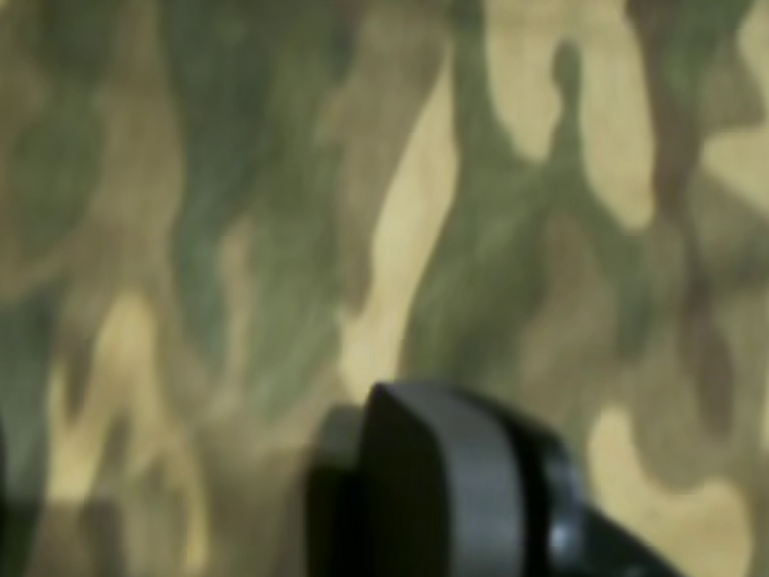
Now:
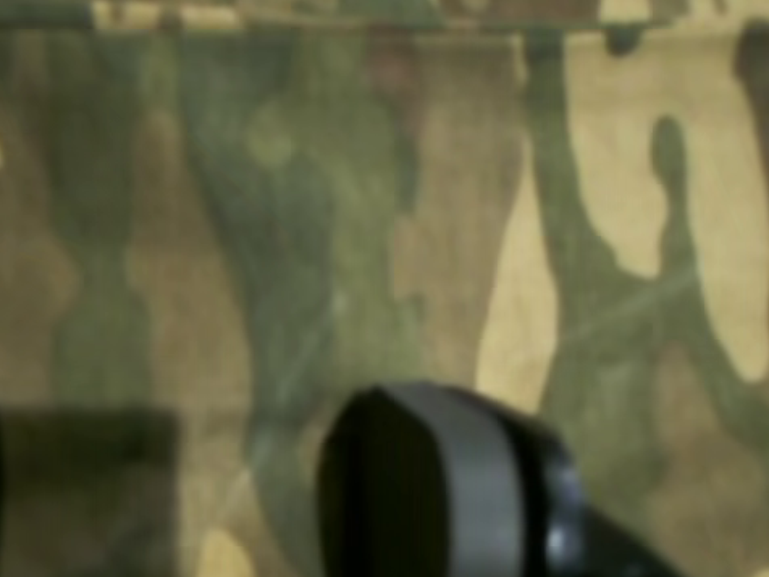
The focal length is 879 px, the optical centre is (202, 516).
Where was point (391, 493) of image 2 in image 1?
on the gripper
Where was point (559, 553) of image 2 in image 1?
on the gripper
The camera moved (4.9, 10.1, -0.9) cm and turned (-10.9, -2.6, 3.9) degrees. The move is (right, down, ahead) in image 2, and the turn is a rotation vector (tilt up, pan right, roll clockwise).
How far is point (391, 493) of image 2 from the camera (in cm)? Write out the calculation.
Same point in image 1: it moves with the camera, so can't triangulate
Depth ~ 9.6 cm
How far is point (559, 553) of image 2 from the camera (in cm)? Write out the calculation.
Same point in image 1: it moves with the camera, so can't triangulate
Depth ~ 7.9 cm
